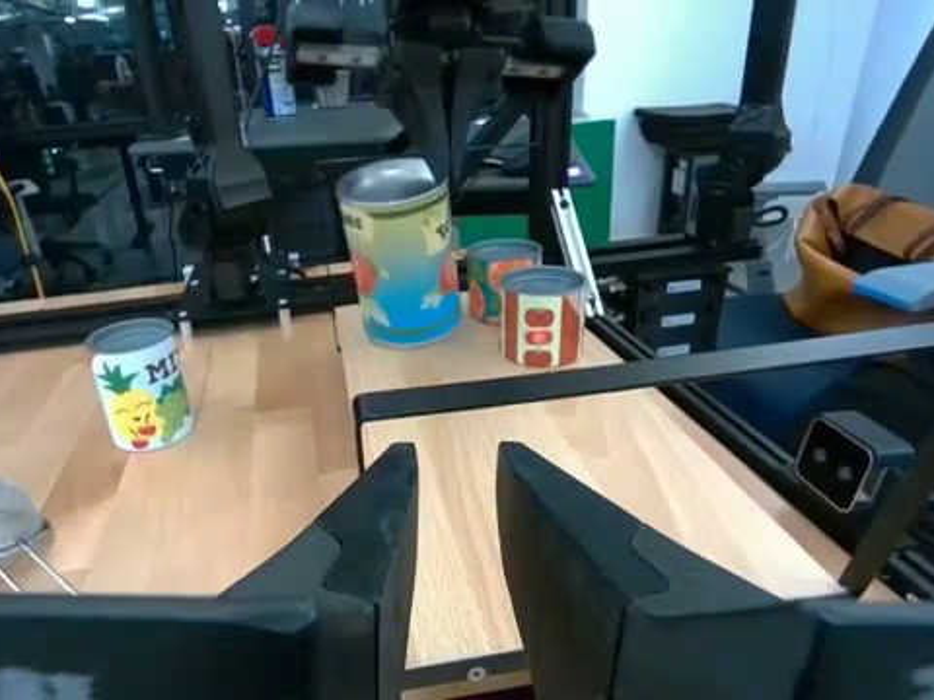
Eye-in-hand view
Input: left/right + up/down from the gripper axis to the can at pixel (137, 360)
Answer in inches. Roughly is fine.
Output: You'd move 8 inches to the left and 4 inches down.
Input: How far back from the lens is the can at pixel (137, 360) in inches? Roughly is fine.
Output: Maybe 18 inches.
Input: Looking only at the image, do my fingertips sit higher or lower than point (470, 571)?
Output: In the image, the fingertips appear higher than point (470, 571).
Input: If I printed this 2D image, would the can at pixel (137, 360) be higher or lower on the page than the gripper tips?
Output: In the 2D image, the can at pixel (137, 360) appears higher than the gripper tips.
